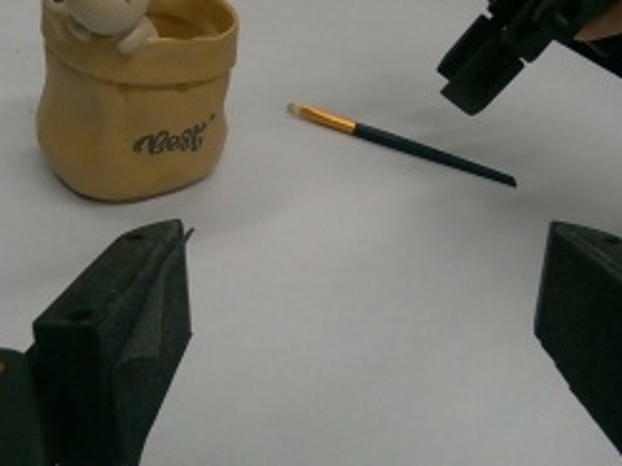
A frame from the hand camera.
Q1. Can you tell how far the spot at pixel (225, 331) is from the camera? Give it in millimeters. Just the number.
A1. 210

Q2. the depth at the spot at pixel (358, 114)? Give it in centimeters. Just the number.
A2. 36.6

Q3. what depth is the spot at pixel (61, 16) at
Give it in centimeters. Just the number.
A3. 19.5

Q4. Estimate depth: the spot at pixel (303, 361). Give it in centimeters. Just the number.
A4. 20.8

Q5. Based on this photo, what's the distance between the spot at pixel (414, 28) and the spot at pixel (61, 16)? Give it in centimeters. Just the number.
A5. 39.2

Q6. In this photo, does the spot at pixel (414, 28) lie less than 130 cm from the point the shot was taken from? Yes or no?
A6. yes

